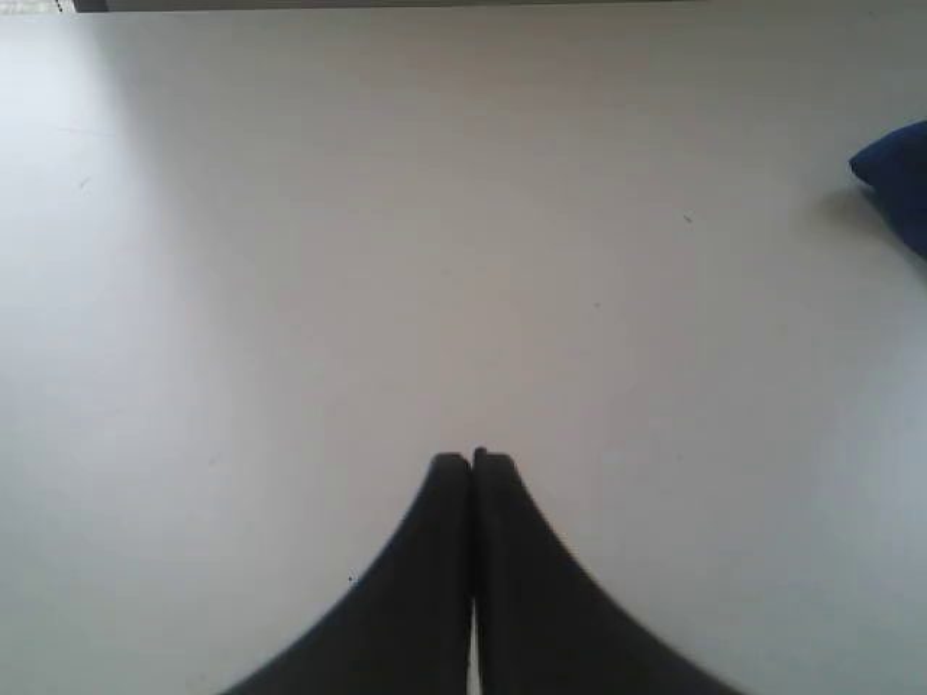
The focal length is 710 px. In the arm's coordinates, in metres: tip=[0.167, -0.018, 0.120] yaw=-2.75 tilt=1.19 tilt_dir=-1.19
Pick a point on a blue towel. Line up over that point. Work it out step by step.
Blue towel: at (890, 165)
Going straight down, the gripper lands: below the picture
Gap right in the picture: about 0.240 m
Gap up in the picture: about 0.286 m
Picture right, in the arm's axes = (cos(yaw), sin(yaw)) = (cos(-2.75), sin(-2.75)) = (-0.924, -0.382)
Picture up, in the arm's axes = (-sin(yaw), cos(yaw)) = (0.382, -0.924)
Move = gap right * picture right + gap up * picture up = 0.240 * (-0.924, -0.382) + 0.286 * (0.382, -0.924) = (-0.113, -0.356) m
Goal = tip + move = (0.167, -0.018) + (-0.113, -0.356) = (0.054, -0.374) m
Distance to move = sqrt((-0.113)^2 + (-0.356)^2) = 0.374 m
Already lined up (within 0.02 m)? 0.374 >= 0.02, so no
